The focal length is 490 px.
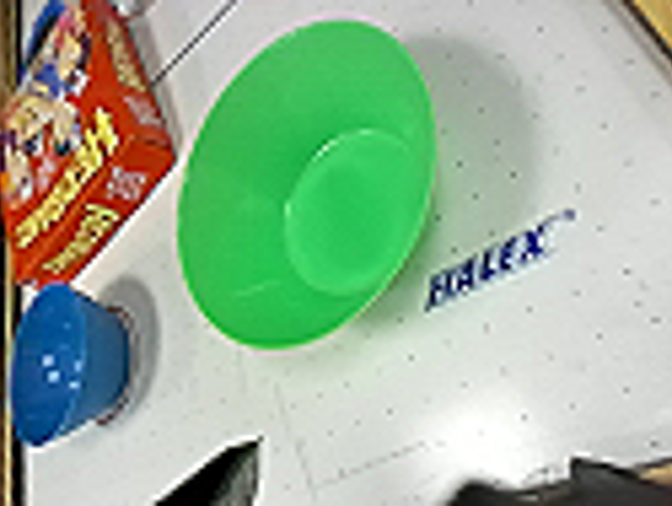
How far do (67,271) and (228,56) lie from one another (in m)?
0.312

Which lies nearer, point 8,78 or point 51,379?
point 51,379

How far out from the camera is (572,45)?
0.265 meters

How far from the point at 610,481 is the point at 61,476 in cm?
59.0

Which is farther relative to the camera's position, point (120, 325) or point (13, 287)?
point (13, 287)

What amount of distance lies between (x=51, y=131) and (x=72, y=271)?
161 millimetres

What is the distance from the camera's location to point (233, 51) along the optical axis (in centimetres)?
46.5

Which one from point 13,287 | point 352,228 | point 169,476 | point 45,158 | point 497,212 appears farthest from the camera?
point 13,287

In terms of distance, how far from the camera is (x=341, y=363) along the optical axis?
0.321m

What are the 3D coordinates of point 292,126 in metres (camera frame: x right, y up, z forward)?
(-0.031, 0.091, 0.350)

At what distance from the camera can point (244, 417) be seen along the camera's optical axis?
36.8cm

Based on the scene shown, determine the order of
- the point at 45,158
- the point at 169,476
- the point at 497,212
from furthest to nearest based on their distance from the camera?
the point at 45,158
the point at 169,476
the point at 497,212

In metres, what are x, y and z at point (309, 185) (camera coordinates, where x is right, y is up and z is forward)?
(-0.020, 0.051, 0.366)

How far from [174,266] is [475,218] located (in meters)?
0.297

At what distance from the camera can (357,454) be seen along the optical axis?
301 millimetres

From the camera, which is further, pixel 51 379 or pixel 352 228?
pixel 51 379

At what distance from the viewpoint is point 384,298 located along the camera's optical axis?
1.015 feet

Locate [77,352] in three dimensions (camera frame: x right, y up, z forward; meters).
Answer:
(-0.277, -0.107, 0.522)

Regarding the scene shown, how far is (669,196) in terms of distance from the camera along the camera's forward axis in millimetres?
224

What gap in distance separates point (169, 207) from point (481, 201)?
0.323 meters

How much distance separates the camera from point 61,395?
1.670 feet

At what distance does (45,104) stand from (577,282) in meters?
0.599

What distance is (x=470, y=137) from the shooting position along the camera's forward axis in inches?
11.48
